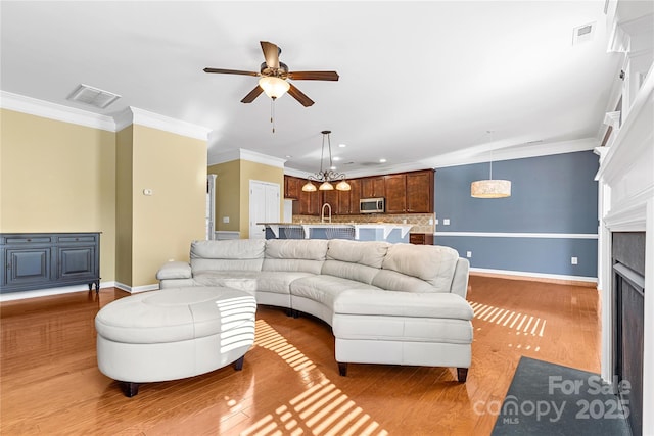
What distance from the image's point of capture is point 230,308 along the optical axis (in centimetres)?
212

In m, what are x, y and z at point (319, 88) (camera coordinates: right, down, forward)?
(-0.09, -1.53, 3.60)

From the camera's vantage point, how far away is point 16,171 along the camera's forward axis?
4.05 meters

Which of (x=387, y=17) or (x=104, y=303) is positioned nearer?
(x=387, y=17)

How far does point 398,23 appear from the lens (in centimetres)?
246

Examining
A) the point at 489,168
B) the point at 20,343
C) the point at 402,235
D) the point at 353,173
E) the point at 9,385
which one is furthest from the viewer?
the point at 353,173

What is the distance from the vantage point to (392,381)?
205cm

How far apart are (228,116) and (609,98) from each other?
5.00 meters

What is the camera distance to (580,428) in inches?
63.5

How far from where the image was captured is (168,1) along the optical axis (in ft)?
7.39

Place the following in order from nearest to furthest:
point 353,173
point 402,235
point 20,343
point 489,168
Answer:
point 20,343
point 402,235
point 489,168
point 353,173

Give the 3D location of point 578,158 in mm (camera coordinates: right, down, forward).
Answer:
(4666, -1098, 5656)

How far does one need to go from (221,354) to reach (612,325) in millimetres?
2554

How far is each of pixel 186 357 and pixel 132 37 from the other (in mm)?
2697

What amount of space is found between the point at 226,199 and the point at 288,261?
139 inches

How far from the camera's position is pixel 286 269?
3896mm

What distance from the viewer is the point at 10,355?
2389 mm

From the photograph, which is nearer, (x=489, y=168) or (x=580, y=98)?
(x=580, y=98)

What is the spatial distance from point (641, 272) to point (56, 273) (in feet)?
18.6

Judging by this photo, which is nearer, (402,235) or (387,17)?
(387,17)

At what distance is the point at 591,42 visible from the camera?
2609mm

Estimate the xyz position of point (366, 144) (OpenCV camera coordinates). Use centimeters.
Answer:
(78, -145, 603)

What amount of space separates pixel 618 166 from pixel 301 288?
104 inches
